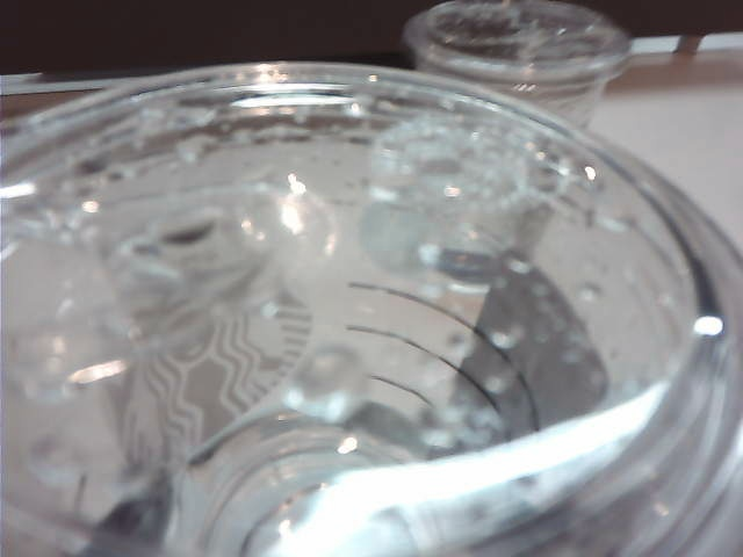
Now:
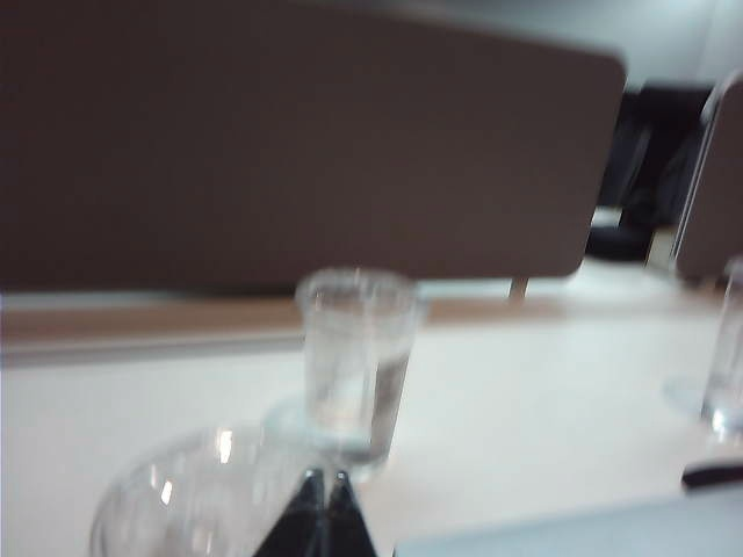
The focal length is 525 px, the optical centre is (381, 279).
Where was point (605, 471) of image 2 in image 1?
out of view
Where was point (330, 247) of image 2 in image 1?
out of view
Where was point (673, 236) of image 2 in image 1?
out of view
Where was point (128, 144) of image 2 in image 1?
out of view
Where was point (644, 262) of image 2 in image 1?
out of view
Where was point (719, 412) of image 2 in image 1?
out of view
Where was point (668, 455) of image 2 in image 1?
out of view
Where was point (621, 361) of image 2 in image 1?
out of view
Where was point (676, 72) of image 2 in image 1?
out of view
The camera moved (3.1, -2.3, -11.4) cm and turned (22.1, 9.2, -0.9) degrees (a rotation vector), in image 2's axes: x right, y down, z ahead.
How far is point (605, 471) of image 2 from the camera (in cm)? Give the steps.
Same point in image 1: out of view, so can't triangulate
Estimated depth ≈ 42.2 cm
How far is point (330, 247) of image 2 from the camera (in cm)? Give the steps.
Same point in image 1: out of view, so can't triangulate
Estimated depth ≈ 66.8 cm
